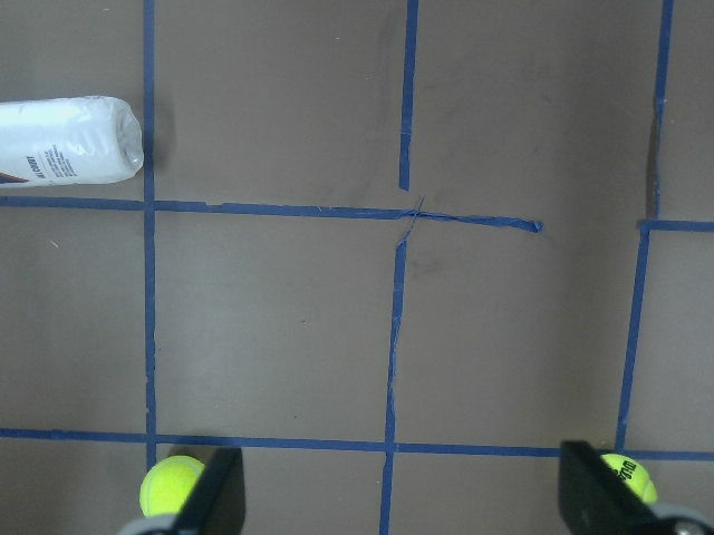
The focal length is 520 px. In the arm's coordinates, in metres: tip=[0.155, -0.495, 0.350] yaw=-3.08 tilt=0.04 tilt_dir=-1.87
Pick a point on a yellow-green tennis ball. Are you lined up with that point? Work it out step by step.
Yellow-green tennis ball: pixel (626, 467)
Where the gripper would land: (370, 302)
Gap right in the image: about 0.245 m
Gap up in the image: about -0.164 m
Image right, in the arm's axes = (cos(yaw), sin(yaw)) = (cos(-3.08), sin(-3.08)) = (-0.998, -0.062)
Image up, in the arm's axes = (-sin(yaw), cos(yaw)) = (0.062, -0.998)
Move = gap right * image right + gap up * image up = 0.245 * (-0.998, -0.062) + (-0.164) * (0.062, -0.998) = (-0.255, 0.148) m
New position = tip + move = (0.155, -0.495) + (-0.255, 0.148) = (-0.100, -0.347) m
Length of the move = sqrt((-0.255)^2 + 0.148^2) = 0.295 m
Lined up (within 0.02 m)? 0.295 >= 0.02, so no
